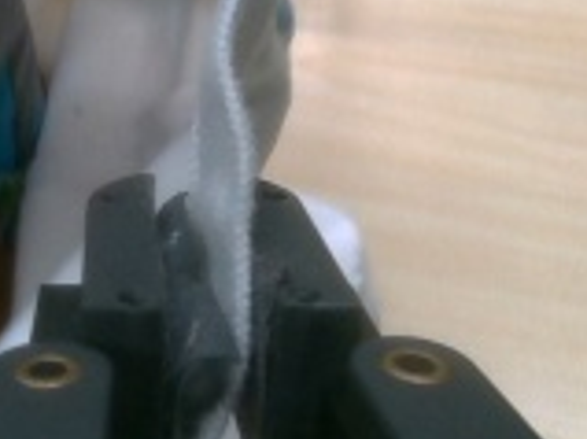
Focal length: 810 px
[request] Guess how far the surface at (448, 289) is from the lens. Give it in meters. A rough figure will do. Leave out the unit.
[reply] 0.25
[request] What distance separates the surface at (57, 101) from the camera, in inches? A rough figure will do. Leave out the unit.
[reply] 9
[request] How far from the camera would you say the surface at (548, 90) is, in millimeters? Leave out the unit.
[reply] 296
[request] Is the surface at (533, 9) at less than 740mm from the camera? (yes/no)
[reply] yes
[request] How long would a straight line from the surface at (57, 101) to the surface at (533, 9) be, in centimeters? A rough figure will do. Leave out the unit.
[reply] 18
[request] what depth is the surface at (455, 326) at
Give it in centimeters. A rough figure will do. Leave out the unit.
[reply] 25
